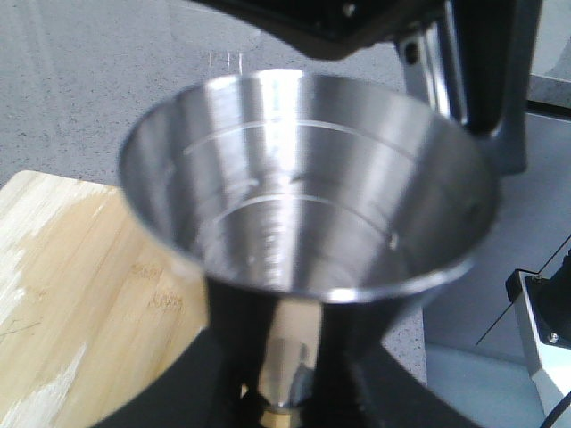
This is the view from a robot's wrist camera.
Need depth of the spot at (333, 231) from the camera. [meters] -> about 0.123 meters
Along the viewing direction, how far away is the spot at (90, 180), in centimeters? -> about 37.2 centimeters
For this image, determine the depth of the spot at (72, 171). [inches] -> about 14.8 inches
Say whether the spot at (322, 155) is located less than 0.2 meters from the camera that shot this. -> yes
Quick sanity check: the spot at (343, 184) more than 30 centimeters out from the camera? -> no
